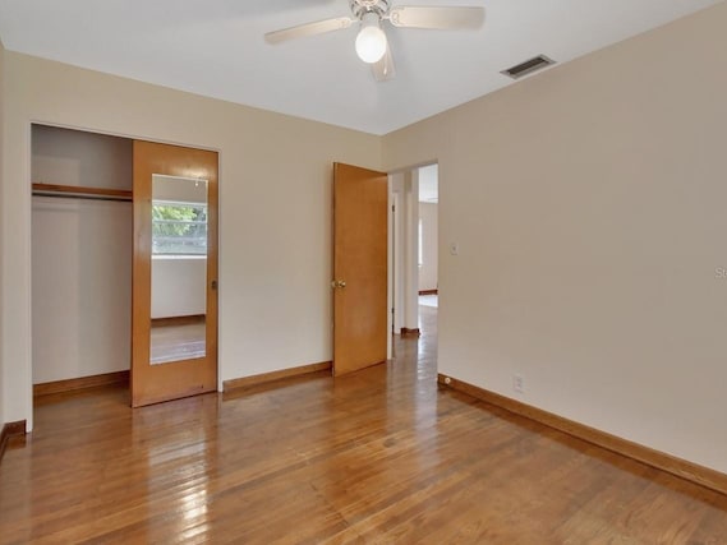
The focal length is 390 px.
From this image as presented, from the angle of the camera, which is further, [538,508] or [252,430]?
[252,430]

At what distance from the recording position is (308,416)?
2955 millimetres

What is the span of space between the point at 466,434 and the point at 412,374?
52.5 inches

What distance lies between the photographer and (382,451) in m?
2.42

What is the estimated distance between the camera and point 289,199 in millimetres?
3829

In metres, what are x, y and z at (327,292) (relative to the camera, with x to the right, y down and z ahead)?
(-0.38, 0.22, 4.14)

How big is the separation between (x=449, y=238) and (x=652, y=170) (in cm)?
161

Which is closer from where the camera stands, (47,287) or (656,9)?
(656,9)

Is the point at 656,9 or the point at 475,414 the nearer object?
the point at 656,9

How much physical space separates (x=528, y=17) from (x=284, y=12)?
1.36m

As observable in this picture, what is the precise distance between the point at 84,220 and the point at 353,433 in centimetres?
299

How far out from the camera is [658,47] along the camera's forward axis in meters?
2.25

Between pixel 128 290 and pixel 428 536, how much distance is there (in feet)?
11.0

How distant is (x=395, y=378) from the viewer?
3.86m

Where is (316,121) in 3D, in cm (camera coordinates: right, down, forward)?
(-48, -153, 395)

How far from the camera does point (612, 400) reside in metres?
2.48

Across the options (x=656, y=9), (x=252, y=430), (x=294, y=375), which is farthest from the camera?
(x=294, y=375)

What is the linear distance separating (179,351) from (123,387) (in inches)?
31.2

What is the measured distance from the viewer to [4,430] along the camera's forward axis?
2.54 m

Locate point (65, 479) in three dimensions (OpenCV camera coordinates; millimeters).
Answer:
(-1620, 1126, 2133)

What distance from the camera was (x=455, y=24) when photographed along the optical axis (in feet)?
6.06

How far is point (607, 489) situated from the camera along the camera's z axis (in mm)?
2054

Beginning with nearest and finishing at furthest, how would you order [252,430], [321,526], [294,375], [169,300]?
[321,526] < [252,430] < [169,300] < [294,375]
